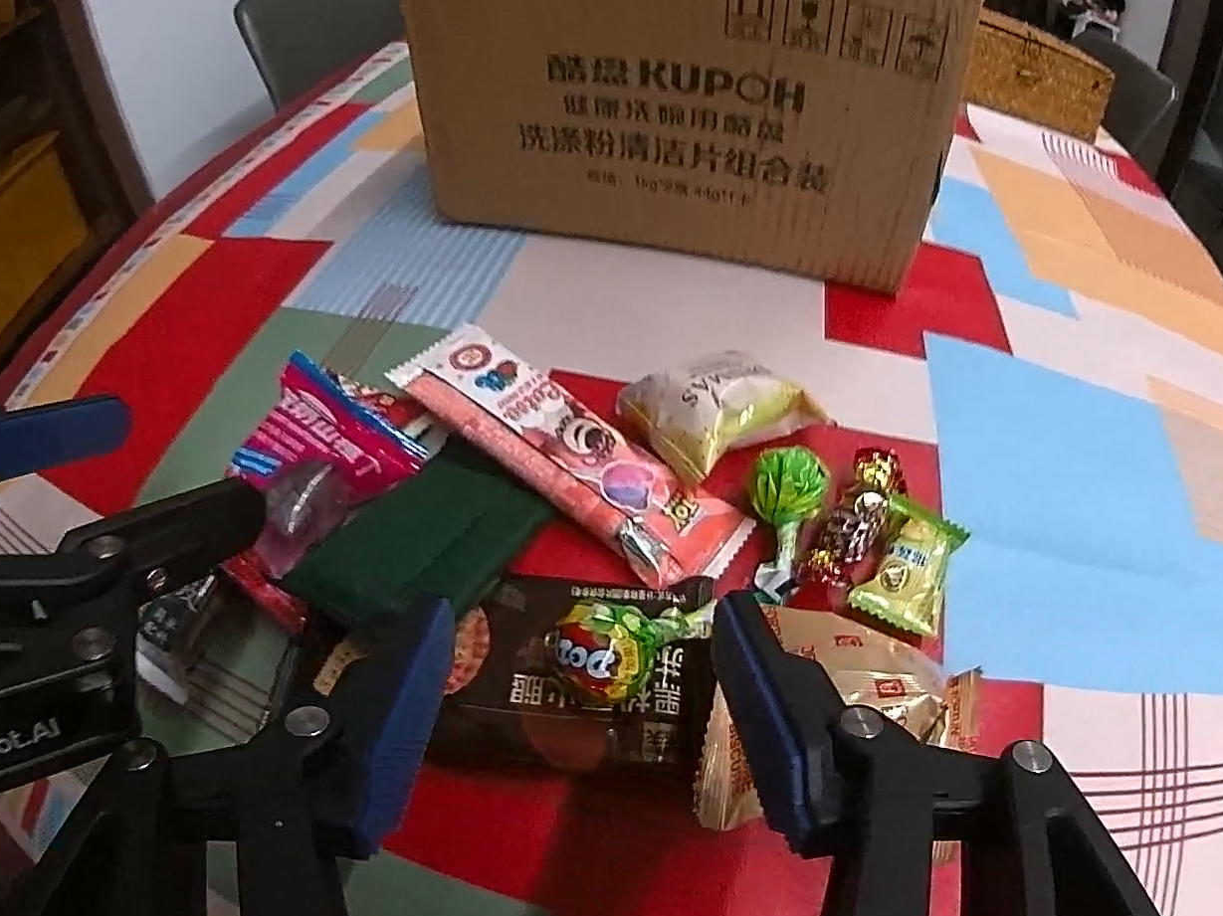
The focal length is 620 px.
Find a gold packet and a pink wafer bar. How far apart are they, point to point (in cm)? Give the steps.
Gold packet: pixel (862, 689), depth ≈ 11.6 cm
Pink wafer bar: pixel (563, 470), depth ≈ 18.5 cm
Offset across the image ≈ 8.0 cm
Depth offset = 18.5 - 11.6 = 6.9 cm
Distance = sqrt(offset across the image^2 + depth offset^2) = sqrt(8.0^2 + 6.9^2) = 10.6 cm
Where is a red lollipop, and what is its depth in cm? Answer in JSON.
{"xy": [603, 653], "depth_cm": 12.5}
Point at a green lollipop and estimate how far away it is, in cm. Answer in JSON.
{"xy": [789, 489], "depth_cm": 17.0}
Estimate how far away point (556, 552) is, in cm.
18.3
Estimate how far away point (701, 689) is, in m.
0.141
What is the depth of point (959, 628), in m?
0.158
